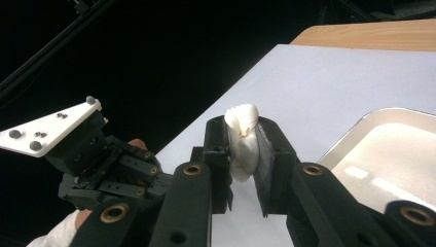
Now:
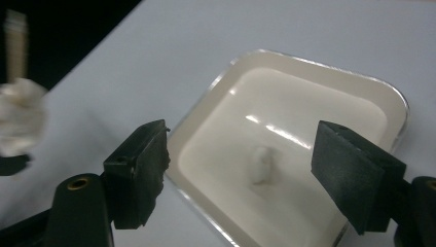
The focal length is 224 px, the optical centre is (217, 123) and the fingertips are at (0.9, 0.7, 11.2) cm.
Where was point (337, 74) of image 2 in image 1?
out of view
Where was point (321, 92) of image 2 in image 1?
out of view
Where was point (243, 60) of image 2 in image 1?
[375, 115]
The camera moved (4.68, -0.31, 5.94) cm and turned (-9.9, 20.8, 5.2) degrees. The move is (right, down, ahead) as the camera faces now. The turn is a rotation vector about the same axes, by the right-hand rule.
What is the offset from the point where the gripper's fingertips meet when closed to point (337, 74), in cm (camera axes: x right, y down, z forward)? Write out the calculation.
In image 1: out of view, so can't triangulate
Depth: about 17.7 cm
Right of the camera = (x - centre x) * depth / focal length = (337 - 217) * 17.7 / 224 = 9.5 cm
Down from the camera = (y - centre y) * depth / focal length = (74 - 123) * 17.7 / 224 = -3.9 cm
Offset = (right, down, depth) - fingertips = (9.5, -3.9, 17.7) - (0.9, 0.7, 11.2) = (8.6, -4.6, 6.5) cm
Between the fingers? no
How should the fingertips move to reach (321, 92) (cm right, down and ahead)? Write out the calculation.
In image 1: out of view, so can't triangulate
Depth: about 19.1 cm
Right of the camera = (x - centre x) * depth / focal length = (321 - 217) * 19.1 / 224 = 8.9 cm
Down from the camera = (y - centre y) * depth / focal length = (92 - 123) * 19.1 / 224 = -2.6 cm
Offset = (right, down, depth) - fingertips = (8.9, -2.6, 19.1) - (0.9, 0.7, 11.2) = (8.0, -3.3, 7.9) cm
Between the fingers? no
